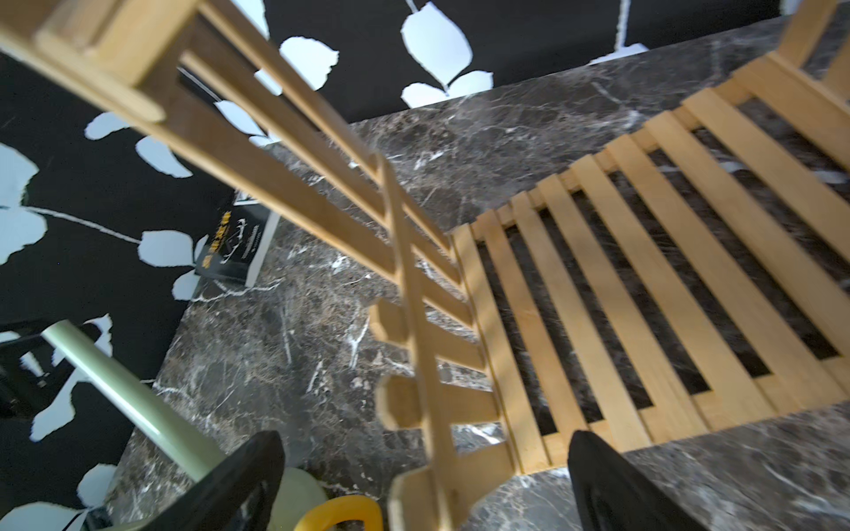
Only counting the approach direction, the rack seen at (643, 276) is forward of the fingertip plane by 135 mm.
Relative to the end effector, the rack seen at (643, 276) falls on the right.
